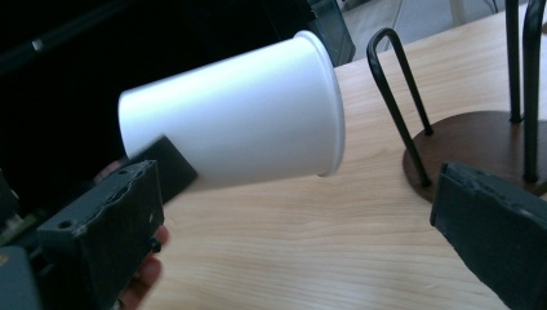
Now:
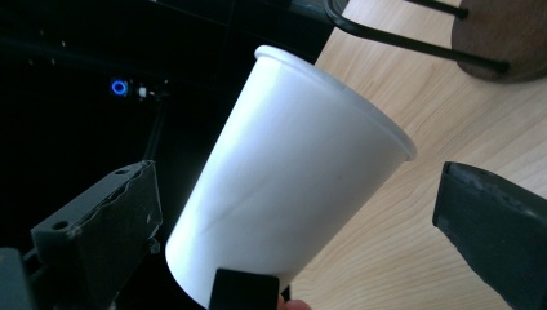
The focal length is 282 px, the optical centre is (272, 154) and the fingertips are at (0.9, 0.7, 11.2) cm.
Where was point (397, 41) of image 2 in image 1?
[393, 111]
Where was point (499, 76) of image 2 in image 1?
[421, 187]
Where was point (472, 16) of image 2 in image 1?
[433, 138]
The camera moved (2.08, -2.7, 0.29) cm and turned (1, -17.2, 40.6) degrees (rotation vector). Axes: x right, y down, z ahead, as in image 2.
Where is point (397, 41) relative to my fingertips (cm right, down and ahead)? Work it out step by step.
In image 1: (393, 111)
Lens distortion: small
Corrected for the turn = (393, 111) rotated by (-1, 17.2, -40.6) degrees = (432, -2)
Disparity in y = -2 - 41 = -43 px
Pixels from centre = -2 - 154 = -156 px
Depth = (focal length × move down - pixels from centre × move ahead) / disparity = (282 × (-2.7) - (-156) × 0.29) / (-43) = (-761.4 - (-45.24)) / (-43) = -716.16 / (-43) = 16.7 cm
Right of the camera = (x - centre x) × depth / focal length = (397 - 272) × 16.7 / 282 = 7.4 cm
Down from the camera = (y - centre y) × depth / focal length = (41 - 154) × 16.7 / 282 = -6.7 cm
From the fingertips = (right, down, depth) - fingertips = (7.4, -6.7, 16.7) - (0.9, 0.7, 11.2) = (6.5, -7.4, 5.5) cm
Would closing now pinch that exact spot? no
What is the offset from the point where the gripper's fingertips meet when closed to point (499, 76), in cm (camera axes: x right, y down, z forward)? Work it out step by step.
In image 1: (421, 187)
Lens distortion: small
Corrected for the turn = (421, 187) rotated by (-1, 17.2, -40.6) degrees = (529, 36)
Disparity in y = 36 - 76 = -40 px
Pixels from centre = 36 - 154 = -118 px
Depth = (focal length × move down - pixels from centre × move ahead) / disparity = (282 × (-2.7) - (-118) × 0.29) / (-40) = (-761.4 - (-34.22)) / (-40) = -727.18 / (-40) = 18.2 cm
Right of the camera ≈ 14.9 cm
Down from the camera ≈ -5.1 cm
From the fingertips = (right, down, depth) - fingertips = (14.9, -5.1, 18.2) - (0.9, 0.7, 11.2) = (14.0, -5.8, 7.0) cm
Would closing now pinch that exact spot? no
